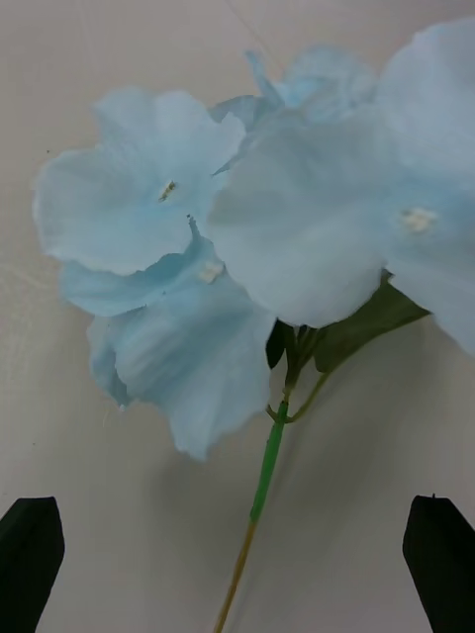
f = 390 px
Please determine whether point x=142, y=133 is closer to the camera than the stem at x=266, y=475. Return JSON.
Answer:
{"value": true}
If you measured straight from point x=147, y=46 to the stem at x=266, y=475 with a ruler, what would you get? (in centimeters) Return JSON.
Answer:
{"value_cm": 20.0}
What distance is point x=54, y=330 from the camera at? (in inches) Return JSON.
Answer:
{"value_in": 6.4}
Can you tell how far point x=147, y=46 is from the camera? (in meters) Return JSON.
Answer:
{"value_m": 0.173}
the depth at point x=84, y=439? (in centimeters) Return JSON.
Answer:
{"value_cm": 16.2}
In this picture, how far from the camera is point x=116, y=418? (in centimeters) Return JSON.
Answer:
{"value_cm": 16.5}
